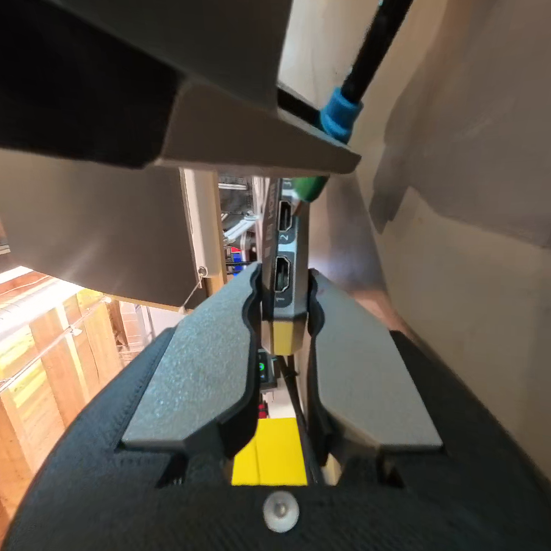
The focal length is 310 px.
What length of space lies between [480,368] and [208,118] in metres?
0.08

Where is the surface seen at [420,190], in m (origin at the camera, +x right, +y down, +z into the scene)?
(0.043, -0.024, 0.090)

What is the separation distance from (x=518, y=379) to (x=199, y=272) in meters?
0.33

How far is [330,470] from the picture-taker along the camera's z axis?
0.21 m

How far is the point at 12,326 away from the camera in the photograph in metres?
2.55

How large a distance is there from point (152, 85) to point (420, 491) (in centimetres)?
8.0

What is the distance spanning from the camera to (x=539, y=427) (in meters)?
0.06

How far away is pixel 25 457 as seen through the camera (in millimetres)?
3034

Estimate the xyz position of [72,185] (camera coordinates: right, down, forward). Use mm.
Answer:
(-267, -115, 424)

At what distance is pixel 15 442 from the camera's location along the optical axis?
2.98m

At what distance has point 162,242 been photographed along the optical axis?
386 mm

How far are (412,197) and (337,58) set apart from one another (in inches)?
3.71

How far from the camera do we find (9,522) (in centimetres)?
319.2

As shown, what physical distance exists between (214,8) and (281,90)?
0.05 m

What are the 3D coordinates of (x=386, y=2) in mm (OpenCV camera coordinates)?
(26, -63, 75)

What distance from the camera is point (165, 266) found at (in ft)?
1.31

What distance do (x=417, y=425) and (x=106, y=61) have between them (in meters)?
0.08

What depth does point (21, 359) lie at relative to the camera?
12.123 ft
